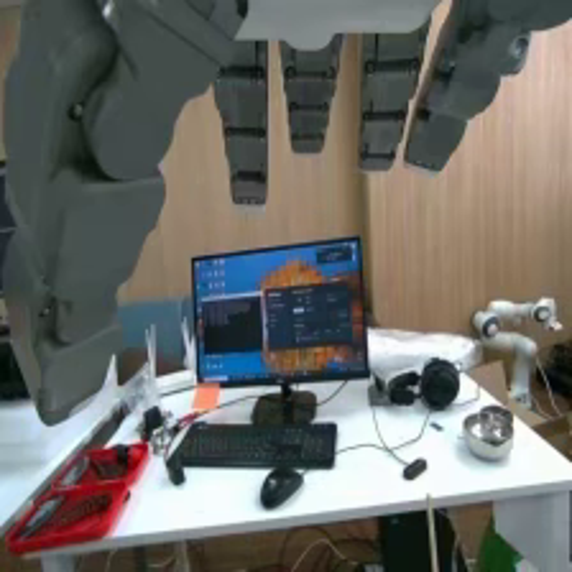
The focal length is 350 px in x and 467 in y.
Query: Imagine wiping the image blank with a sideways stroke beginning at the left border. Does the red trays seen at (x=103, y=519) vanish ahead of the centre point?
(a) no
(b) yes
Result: (b)
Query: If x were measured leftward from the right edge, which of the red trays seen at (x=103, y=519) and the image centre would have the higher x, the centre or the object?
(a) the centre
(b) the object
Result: (b)
